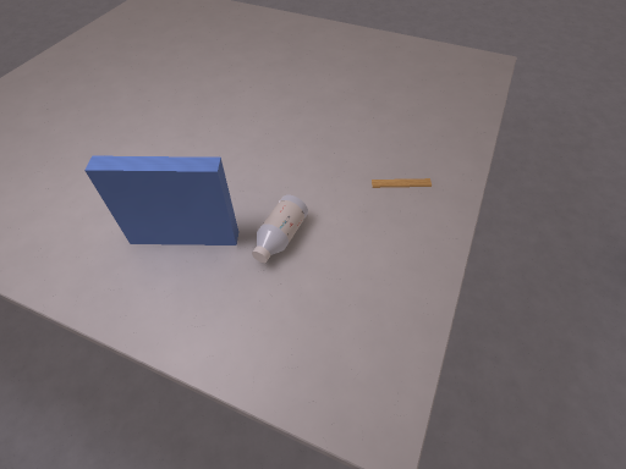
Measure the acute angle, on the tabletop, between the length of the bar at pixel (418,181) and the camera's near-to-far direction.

Roughly 89°

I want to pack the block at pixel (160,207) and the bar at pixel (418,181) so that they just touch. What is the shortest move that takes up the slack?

Roughly 0.290 m

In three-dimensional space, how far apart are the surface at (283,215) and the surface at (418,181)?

Roughly 0.312 m

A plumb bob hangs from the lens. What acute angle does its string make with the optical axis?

Roughly 38°

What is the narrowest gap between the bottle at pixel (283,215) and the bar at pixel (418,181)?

Roughly 0.161 m

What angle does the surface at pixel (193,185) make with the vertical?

Roughly 0°

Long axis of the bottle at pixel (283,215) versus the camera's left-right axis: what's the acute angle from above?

Roughly 64°

